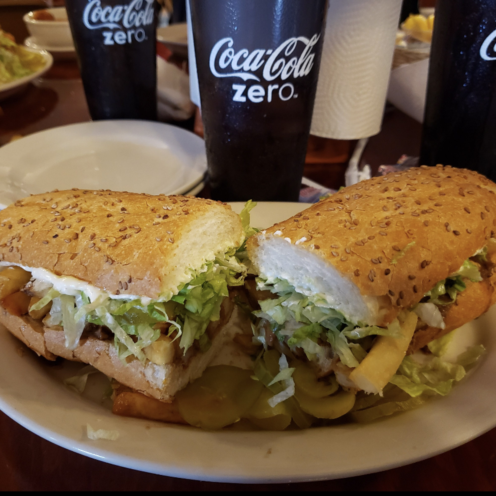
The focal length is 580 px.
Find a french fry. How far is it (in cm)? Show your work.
Location: (384, 357)
Edges: (360, 388), (416, 316)
Apparent size = sqrt((416 - 360)^2 + (388 - 316)^2) = 91 px
Actual size: about 4.9 cm
Depth = focal length * actual size / apparent size = 580 * 4.9 / 91 = 31.2 cm
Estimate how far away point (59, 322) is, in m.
0.35
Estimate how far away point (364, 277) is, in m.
0.31
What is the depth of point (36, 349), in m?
0.34
